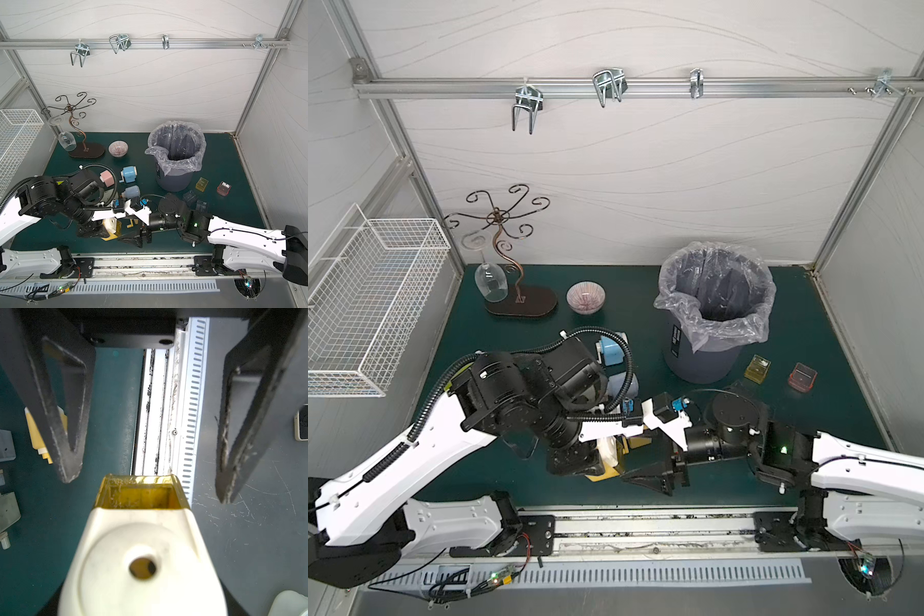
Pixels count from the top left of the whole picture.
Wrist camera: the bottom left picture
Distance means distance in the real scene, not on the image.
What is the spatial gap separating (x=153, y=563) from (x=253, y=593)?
0.489 metres

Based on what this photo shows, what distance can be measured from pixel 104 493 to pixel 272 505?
1.479 feet

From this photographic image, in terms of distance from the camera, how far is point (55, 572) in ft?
1.063

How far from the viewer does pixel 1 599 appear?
12.00 inches

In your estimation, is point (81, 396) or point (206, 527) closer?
point (81, 396)

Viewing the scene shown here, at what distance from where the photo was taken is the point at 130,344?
0.311 ft

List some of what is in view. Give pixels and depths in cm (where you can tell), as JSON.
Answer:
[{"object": "cream sharpener", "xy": [137, 548], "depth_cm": 5.8}, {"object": "yellow tray", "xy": [138, 491]}]

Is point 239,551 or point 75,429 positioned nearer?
point 75,429

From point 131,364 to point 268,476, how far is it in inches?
14.83

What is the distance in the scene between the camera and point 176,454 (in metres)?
0.364

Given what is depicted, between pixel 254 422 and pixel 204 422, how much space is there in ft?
1.060

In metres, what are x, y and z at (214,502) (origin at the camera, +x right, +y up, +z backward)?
(0.130, -0.081, -0.387)

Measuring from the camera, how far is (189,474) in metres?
0.373

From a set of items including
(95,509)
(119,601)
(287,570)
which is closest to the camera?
(119,601)

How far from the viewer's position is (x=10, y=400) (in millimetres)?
294

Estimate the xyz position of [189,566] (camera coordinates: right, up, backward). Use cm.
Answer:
(1.1, -3.1, -5.7)

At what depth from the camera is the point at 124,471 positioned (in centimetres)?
34.6

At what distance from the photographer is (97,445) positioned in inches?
13.06
